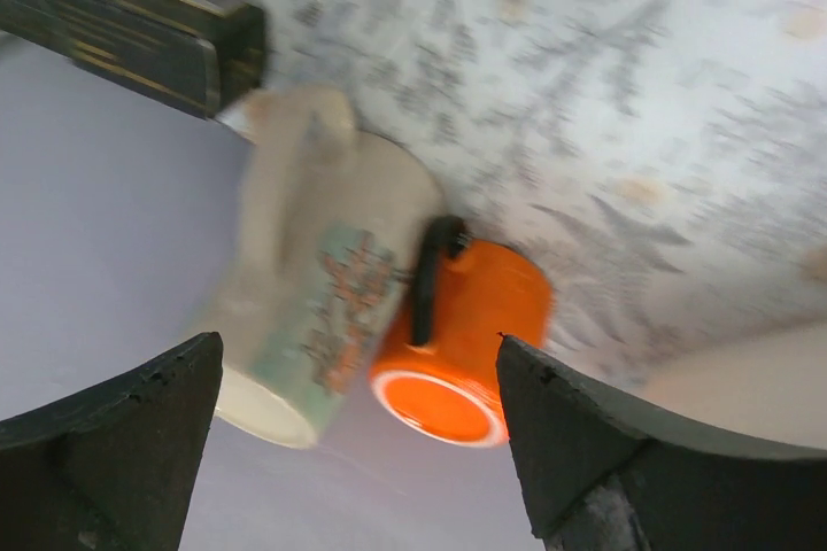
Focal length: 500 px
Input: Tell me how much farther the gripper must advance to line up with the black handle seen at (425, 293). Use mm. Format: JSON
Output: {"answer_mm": 65}
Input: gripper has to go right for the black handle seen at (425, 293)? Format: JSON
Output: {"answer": true}
